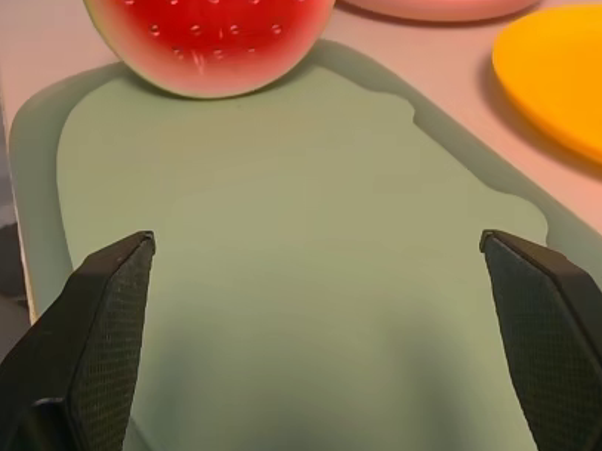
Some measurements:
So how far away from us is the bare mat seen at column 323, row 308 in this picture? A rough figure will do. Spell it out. two hundred twenty millimetres
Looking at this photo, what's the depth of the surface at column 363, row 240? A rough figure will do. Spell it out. two hundred forty-seven millimetres
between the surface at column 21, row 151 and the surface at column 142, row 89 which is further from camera the surface at column 142, row 89
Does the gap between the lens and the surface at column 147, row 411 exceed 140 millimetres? yes
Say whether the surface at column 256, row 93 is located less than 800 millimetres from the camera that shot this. yes
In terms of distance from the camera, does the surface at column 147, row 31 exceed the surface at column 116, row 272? yes
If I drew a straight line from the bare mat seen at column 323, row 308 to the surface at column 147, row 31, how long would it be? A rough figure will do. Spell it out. one hundred seventy-five millimetres
